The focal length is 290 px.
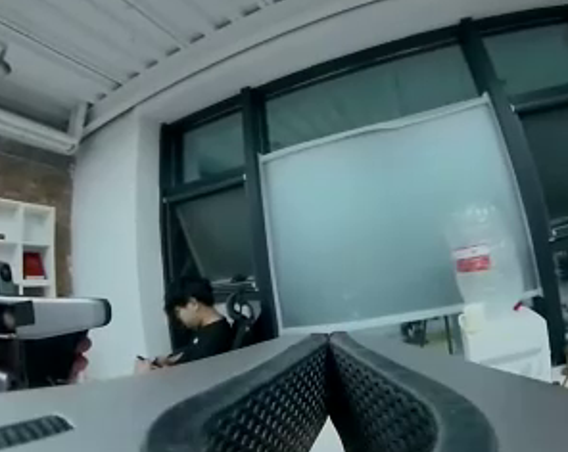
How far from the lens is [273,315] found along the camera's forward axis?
1934 mm

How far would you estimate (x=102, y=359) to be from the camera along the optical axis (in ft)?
7.508

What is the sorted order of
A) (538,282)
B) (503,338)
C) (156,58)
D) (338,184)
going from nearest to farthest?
(503,338) → (538,282) → (338,184) → (156,58)

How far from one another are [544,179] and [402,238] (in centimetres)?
99.7

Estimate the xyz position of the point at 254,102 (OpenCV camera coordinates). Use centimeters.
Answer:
(-25.2, -95.2, 214.2)

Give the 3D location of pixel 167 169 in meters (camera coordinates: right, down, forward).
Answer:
(-1.048, -0.487, 2.541)

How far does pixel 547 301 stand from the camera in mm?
1163

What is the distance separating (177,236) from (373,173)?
1.677 m

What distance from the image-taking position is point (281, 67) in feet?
6.332

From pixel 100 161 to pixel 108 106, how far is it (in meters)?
0.513

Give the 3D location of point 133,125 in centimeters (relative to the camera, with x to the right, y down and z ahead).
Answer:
(-132.6, -83.4, 234.4)

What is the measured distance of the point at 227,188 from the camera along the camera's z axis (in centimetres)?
218.8

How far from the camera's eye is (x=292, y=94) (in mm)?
2129

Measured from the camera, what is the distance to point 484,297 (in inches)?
36.38

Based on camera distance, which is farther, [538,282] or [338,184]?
[338,184]

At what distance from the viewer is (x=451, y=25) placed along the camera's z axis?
4.850 ft

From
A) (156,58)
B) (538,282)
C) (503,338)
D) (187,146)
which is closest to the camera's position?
(503,338)

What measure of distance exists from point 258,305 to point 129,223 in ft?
3.912

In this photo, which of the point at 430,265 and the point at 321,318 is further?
the point at 321,318

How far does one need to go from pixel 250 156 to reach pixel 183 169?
0.876m

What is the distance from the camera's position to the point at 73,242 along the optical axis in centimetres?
260.8

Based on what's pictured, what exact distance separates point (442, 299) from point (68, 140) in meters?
3.304

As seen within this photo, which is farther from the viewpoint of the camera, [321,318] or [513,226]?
[321,318]
